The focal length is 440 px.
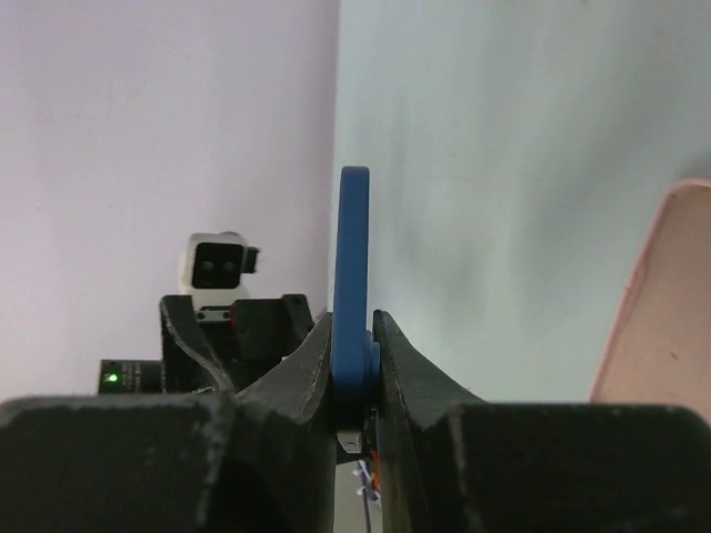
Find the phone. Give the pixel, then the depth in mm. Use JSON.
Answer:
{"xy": [356, 261], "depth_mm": 109}

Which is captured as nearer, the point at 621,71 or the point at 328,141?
the point at 621,71

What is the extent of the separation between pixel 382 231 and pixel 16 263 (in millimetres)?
575

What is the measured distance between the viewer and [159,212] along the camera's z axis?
71.2 centimetres

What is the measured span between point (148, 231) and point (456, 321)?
0.549 meters

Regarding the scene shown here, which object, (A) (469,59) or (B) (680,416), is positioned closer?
(B) (680,416)

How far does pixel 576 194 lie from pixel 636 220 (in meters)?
0.044

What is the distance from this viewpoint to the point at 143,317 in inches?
29.80

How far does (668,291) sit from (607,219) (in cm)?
5.3

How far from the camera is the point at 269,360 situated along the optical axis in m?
0.343

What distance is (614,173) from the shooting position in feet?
0.797

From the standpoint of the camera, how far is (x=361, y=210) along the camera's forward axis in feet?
0.375

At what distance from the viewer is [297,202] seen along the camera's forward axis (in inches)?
30.90

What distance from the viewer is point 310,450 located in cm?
6.3

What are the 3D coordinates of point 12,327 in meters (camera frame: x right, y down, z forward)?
(-0.561, 0.093, 0.692)

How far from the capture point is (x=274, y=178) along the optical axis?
75.8cm

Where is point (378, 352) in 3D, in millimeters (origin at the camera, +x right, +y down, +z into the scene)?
(4, 20, 107)

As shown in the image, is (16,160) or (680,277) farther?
(16,160)
